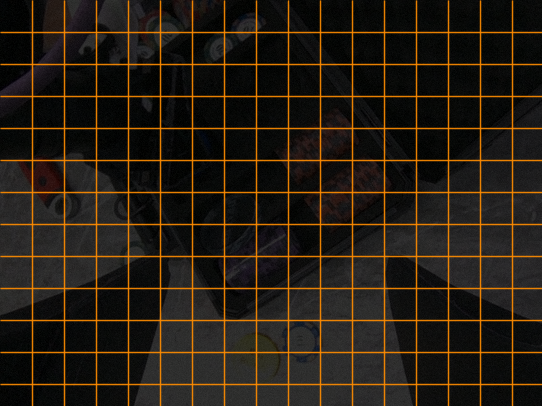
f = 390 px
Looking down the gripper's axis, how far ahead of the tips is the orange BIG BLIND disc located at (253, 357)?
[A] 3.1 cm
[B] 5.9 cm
[B]
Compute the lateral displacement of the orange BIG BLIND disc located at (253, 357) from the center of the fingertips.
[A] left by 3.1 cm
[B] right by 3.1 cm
[A]
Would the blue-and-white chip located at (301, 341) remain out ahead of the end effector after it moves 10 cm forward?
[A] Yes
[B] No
[B]
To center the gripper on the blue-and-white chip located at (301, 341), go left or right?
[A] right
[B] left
[A]
